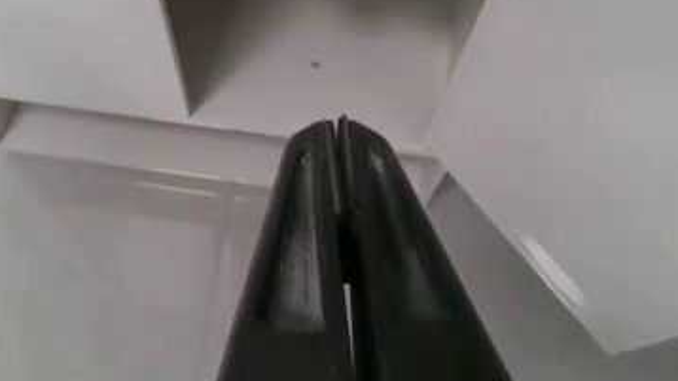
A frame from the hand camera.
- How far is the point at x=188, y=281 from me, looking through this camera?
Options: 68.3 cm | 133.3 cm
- 68.3 cm
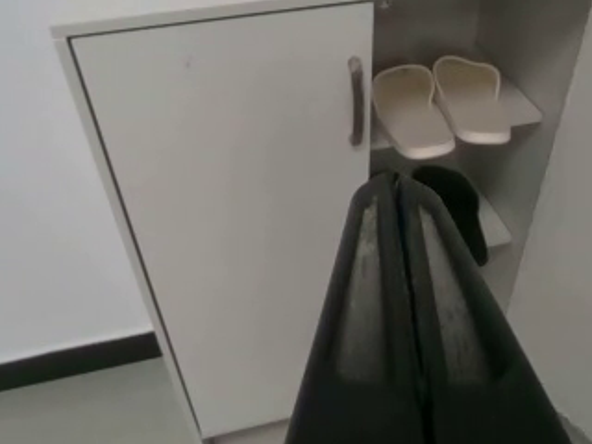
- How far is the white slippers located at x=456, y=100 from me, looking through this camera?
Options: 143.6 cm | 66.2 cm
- 66.2 cm
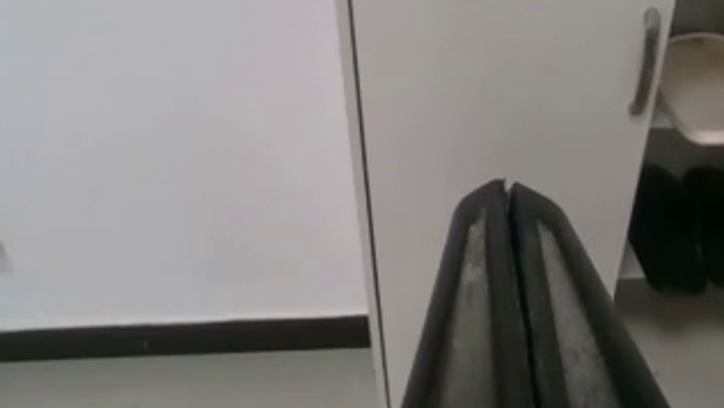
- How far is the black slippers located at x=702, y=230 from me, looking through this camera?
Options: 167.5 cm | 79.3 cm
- 79.3 cm
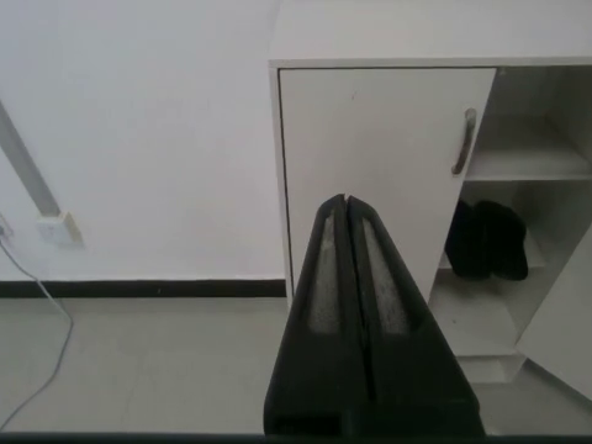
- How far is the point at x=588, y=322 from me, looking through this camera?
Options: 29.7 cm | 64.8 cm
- 64.8 cm
